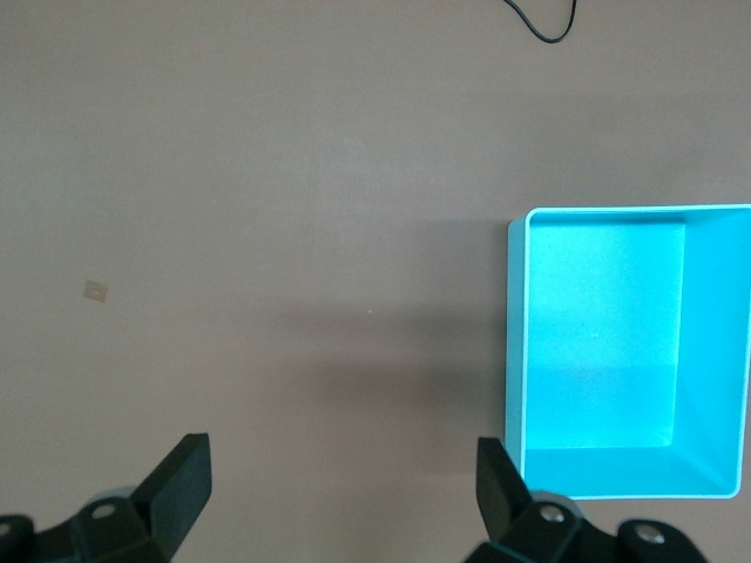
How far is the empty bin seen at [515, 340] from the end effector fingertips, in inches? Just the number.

15.9

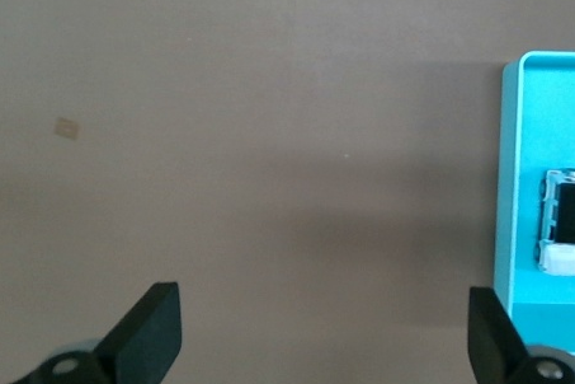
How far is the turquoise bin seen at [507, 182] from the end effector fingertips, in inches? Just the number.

16.4

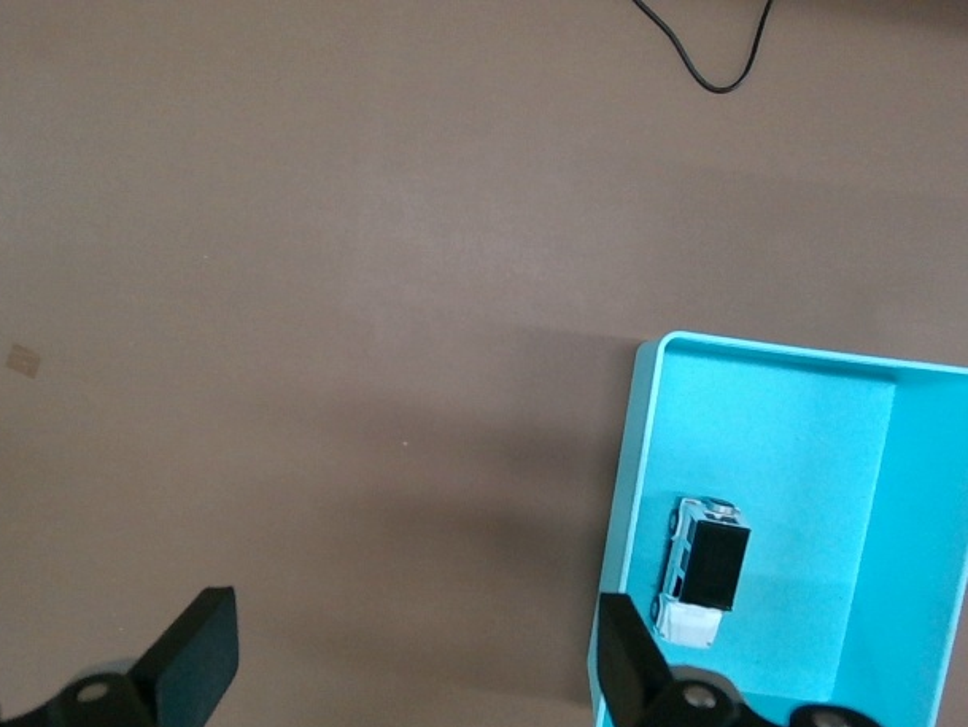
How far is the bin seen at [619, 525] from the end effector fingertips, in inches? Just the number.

14.0

